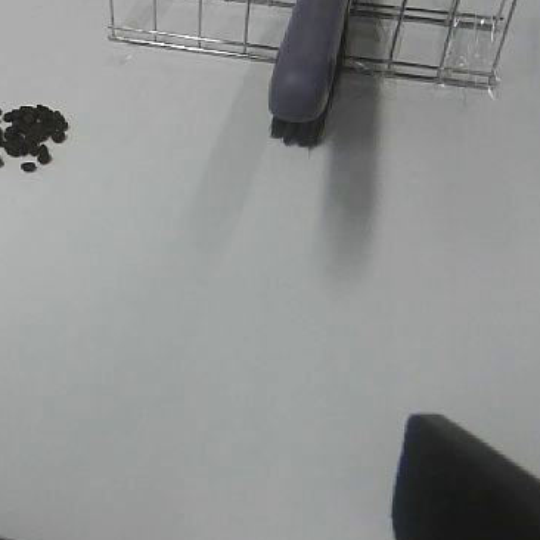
Prompt: the move, not forward, that aims the claw at the brush handle at (306, 64) in centimetres?
Response: right by 7.3 centimetres, up by 4.1 centimetres

Prompt: How far should the end effector advance along its axis to be level with the brush handle at (306, 64) in centimetres?
Response: 25.5 centimetres

